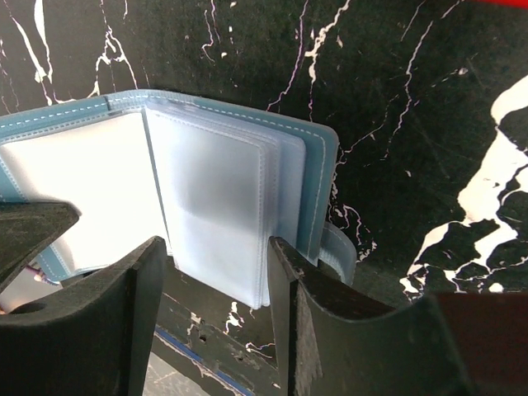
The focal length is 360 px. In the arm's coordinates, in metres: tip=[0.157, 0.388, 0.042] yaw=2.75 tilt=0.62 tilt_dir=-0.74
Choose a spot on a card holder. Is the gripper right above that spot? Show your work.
Card holder: at (228, 190)
Going straight down, the gripper lands at: (231, 225)
Offset right in the image ≈ -0.002 m
Offset up in the image ≈ 0.020 m
Image right, in the arm's axes = (cos(yaw), sin(yaw)) = (cos(2.75), sin(2.75)) = (-0.924, 0.382)
Image up, in the arm's axes = (-sin(yaw), cos(yaw)) = (-0.382, -0.924)
Move = offset right * image right + offset up * image up = -0.002 * (-0.924, 0.382) + 0.020 * (-0.382, -0.924) = (-0.006, -0.019) m
Goal = tip + move = (0.157, 0.388) + (-0.006, -0.019) = (0.151, 0.369) m
Length of the move = sqrt((-0.006)^2 + (-0.019)^2) = 0.01992 m
Lined up (within 0.02 m)? 0.01992 < 0.02, so yes
